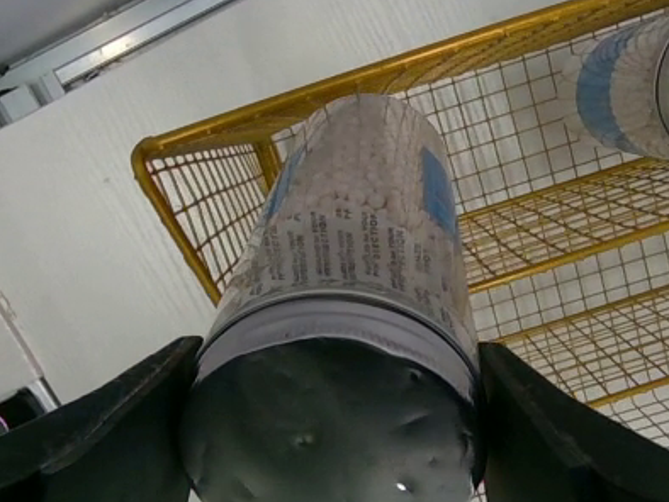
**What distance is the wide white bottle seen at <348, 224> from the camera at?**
Depth: 141 millimeters.

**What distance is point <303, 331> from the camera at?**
Depth: 109 millimeters.

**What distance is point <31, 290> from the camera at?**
Depth: 430 millimeters.

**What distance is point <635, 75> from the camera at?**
Depth: 239 millimeters.

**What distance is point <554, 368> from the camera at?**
Depth: 414 millimeters.

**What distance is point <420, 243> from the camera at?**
Depth: 142 millimeters.

